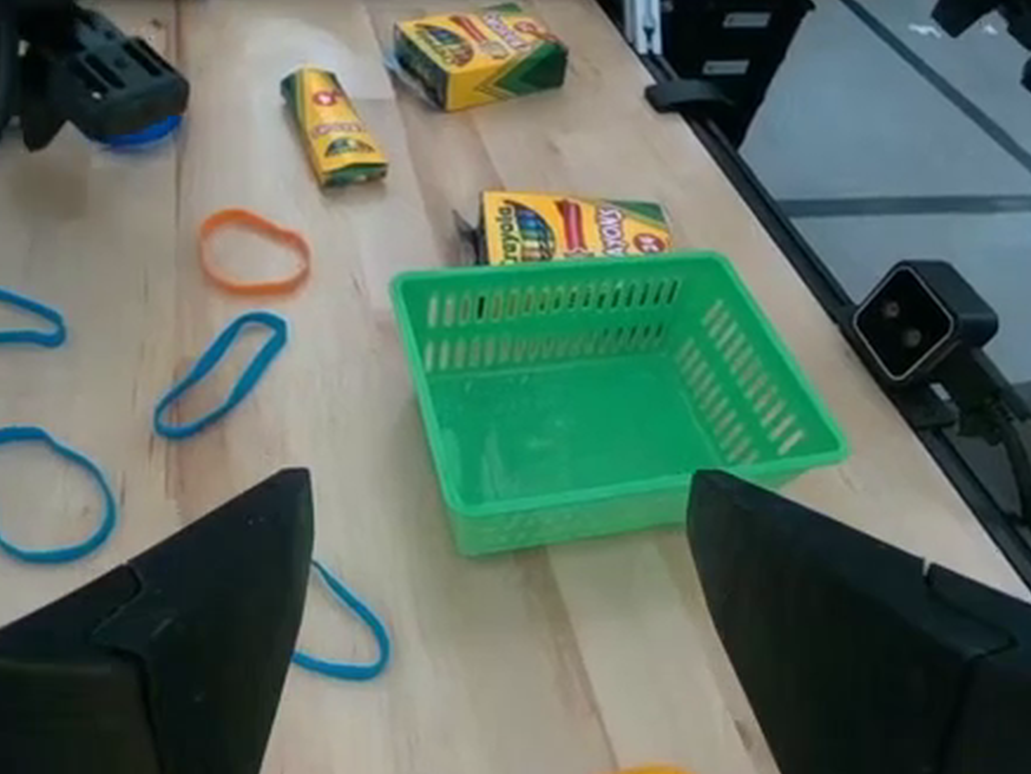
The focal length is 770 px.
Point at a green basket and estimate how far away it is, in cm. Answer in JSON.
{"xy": [607, 374], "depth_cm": 36.1}
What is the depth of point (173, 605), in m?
0.067
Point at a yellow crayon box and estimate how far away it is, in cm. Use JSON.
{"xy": [482, 55], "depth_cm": 49.7}
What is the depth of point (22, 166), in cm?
41.7
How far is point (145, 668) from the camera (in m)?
0.059
